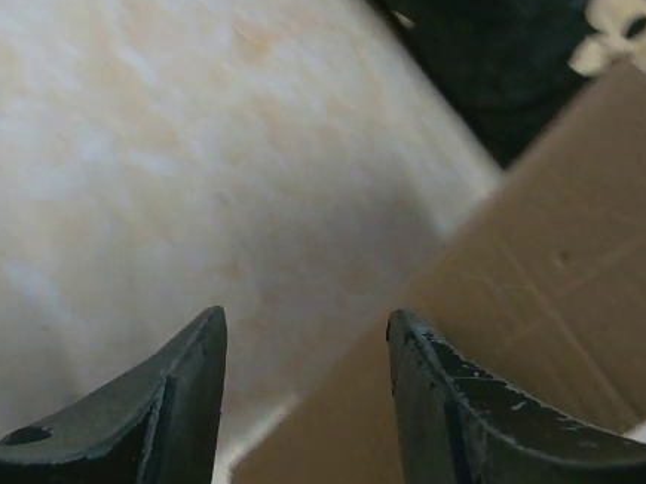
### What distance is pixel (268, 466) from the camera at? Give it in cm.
18.1

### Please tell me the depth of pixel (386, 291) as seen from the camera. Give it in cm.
36.8

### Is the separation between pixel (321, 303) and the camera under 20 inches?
yes

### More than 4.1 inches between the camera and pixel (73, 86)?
yes

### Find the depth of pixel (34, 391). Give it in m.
0.178

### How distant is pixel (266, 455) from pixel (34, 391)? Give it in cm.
7.5

